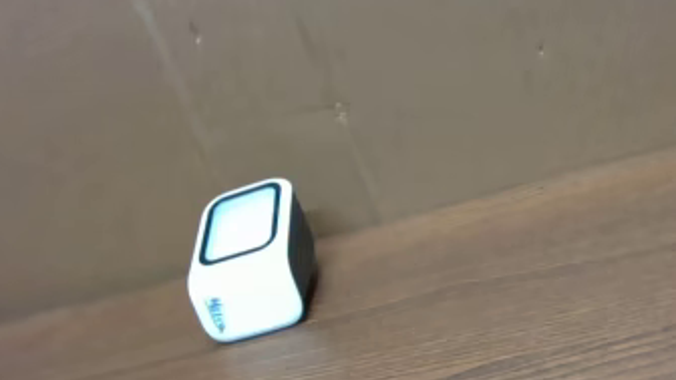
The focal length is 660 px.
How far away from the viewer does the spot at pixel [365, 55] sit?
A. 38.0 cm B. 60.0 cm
B. 60.0 cm
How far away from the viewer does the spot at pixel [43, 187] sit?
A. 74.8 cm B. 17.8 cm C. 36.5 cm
A. 74.8 cm
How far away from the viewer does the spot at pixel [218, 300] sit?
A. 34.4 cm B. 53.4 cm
B. 53.4 cm
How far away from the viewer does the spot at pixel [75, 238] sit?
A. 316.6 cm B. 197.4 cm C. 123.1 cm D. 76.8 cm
D. 76.8 cm
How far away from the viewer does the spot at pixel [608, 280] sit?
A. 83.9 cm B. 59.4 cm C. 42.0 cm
C. 42.0 cm
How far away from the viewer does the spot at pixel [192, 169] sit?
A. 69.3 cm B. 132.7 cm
A. 69.3 cm
